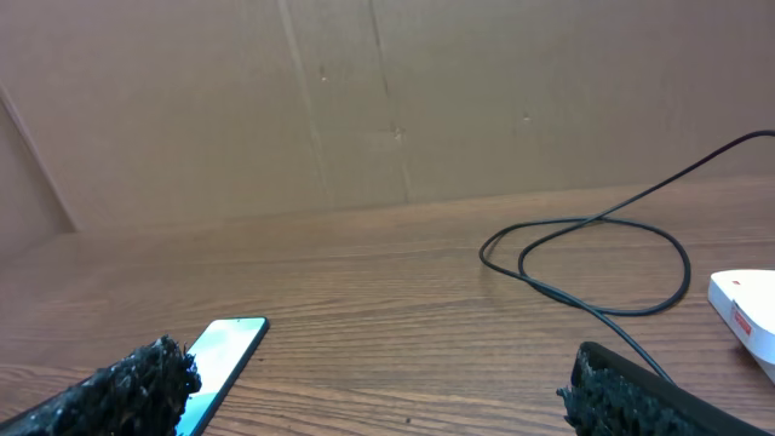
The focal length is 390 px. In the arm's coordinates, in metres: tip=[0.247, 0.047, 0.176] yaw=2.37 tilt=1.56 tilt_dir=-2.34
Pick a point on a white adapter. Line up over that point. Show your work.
White adapter: pixel (741, 291)
Spot straight below the gripper: below the picture
Error right in the picture ≈ 0.252 m
Error up in the picture ≈ 0.183 m
Picture right, in the arm's axes = (cos(yaw), sin(yaw)) = (cos(2.37), sin(2.37)) = (-0.717, 0.697)
Picture up, in the arm's axes = (-sin(yaw), cos(yaw)) = (-0.697, -0.717)
Move = error right × picture right + error up × picture up = 0.252 × (-0.717, 0.697) + 0.183 × (-0.697, -0.717) = (-0.308, 0.044) m
Goal = tip + move = (0.247, 0.047) + (-0.308, 0.044) = (-0.061, 0.091) m
Distance to move = √((-0.308)² + 0.044²) = 0.311 m
Lined up before the move (within 0.02 m)? 0.311 ≥ 0.02, so no
